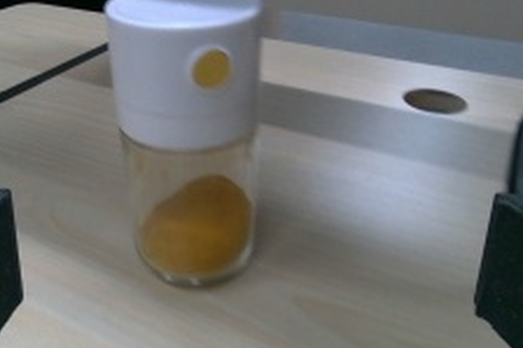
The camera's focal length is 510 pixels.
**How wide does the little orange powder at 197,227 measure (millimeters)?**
I'd estimate 54 mm.

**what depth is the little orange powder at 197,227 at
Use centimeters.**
It's roughly 23.4 cm from the lens.

